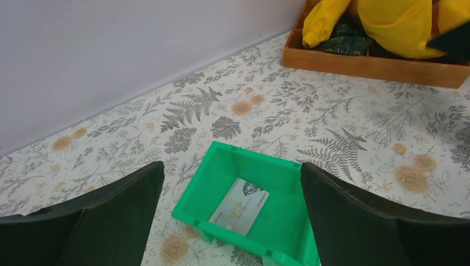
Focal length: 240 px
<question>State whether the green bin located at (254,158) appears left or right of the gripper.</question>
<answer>It's right for the green bin located at (254,158).</answer>
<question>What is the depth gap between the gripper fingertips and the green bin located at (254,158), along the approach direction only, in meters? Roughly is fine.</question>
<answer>Approximately 0.10 metres.</answer>
